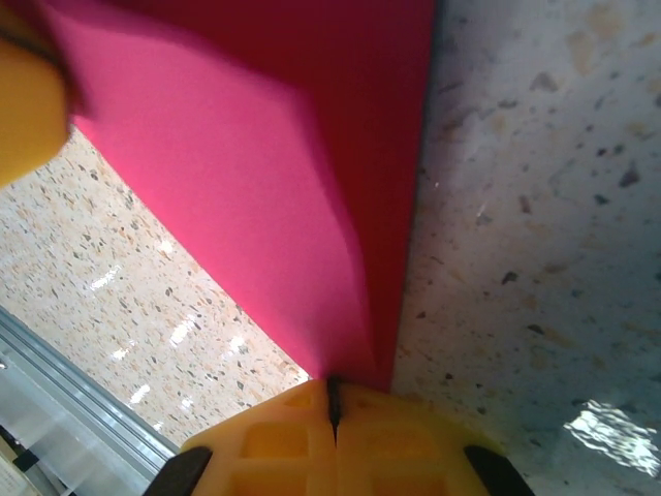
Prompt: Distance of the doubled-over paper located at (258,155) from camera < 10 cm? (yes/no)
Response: yes

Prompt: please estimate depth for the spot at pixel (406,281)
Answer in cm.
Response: ~7 cm

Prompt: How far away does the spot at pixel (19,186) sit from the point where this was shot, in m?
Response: ~0.13 m

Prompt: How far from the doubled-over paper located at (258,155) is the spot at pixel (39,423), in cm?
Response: ~48 cm

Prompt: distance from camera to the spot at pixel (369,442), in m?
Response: ~0.07 m

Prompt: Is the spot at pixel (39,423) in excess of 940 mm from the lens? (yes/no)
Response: no

